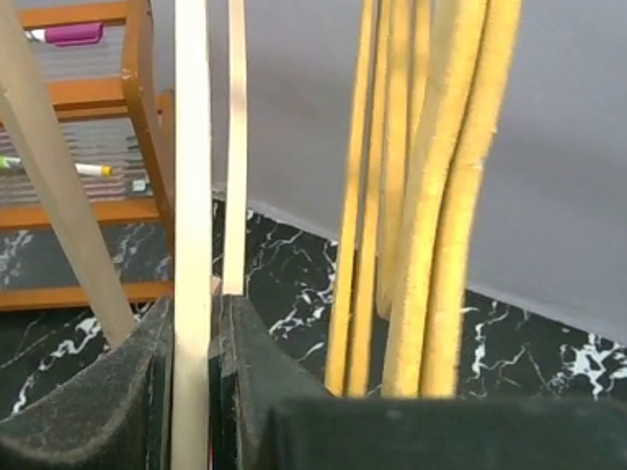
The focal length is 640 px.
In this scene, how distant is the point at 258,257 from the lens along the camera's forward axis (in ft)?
2.265

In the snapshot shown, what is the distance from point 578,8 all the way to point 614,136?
0.106m

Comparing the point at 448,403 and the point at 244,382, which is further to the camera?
the point at 244,382

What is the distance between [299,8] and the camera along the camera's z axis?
52.1 centimetres

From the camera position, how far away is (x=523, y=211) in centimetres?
58.5

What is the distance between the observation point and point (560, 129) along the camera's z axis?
0.512 metres

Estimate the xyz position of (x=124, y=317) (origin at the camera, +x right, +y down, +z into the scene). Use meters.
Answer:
(-0.140, 0.061, 0.464)

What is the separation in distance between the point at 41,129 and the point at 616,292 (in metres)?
0.521

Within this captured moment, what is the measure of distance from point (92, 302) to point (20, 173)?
0.193m

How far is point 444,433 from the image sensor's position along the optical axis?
0.113 ft

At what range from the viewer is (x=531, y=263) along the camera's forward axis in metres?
0.628

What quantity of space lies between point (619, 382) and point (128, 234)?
0.509m

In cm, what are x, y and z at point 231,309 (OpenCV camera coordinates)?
(-1.7, 1.5, 12.7)

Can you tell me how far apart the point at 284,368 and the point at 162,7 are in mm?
550

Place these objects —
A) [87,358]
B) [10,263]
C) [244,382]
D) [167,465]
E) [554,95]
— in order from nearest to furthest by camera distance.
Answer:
[244,382] < [167,465] < [554,95] < [87,358] < [10,263]

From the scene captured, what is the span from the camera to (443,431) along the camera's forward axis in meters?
0.034

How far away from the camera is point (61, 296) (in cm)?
62.7

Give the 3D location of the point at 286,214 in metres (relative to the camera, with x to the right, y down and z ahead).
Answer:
(-0.031, -0.023, 0.716)

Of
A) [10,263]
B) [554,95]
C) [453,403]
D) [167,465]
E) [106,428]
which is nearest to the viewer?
[453,403]

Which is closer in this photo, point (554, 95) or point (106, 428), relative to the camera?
point (106, 428)

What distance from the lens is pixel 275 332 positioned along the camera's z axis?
0.640 meters

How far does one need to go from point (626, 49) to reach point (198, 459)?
1.436ft

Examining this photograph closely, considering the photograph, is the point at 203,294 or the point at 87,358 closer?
the point at 203,294
